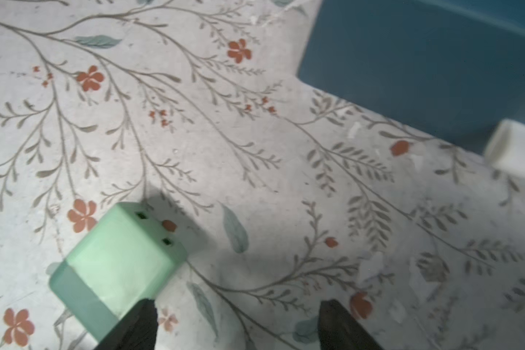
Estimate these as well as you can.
Compared with the fingertips, the mint green plug located at <120, 265> sits off to the side by 5.4 centimetres left.
From the hand camera's perspective, the mint green plug located at <120, 265> is offset from the gripper centerline by 0.6 centimetres up.
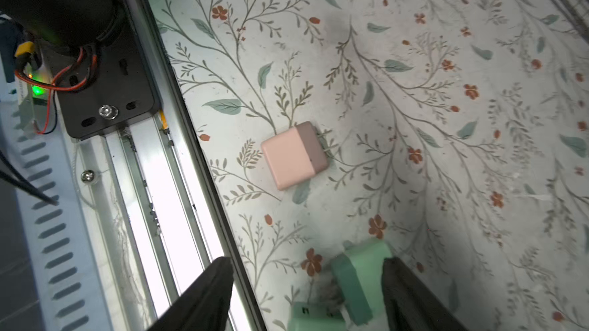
Compared with the fingertips, the pale pink cube-shaped plug located at <294, 155> sits off to the side by 1.6 centimetres left.
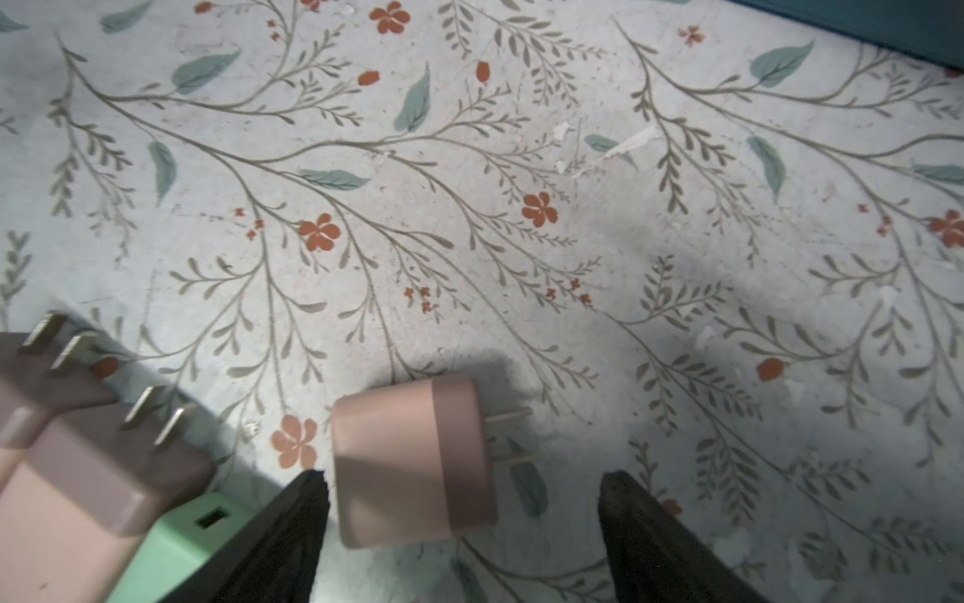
Compared with the fingertips, the mint green plug located at <192, 530> sits off to the side by 8.6 centimetres left.
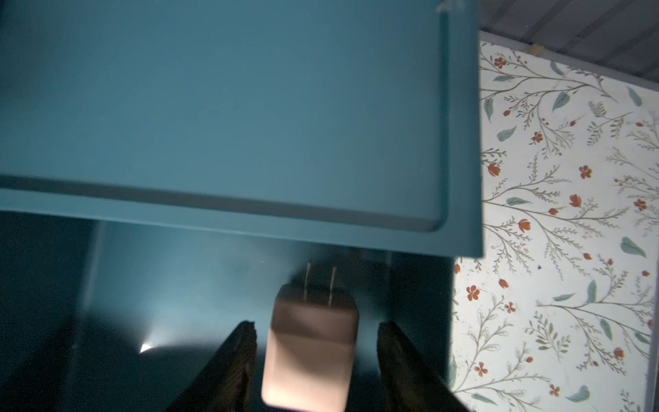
Compared with the fingertips, the pale pink cube-shaped plug located at <291, 375> sits off to the side by 1.5 centimetres left.
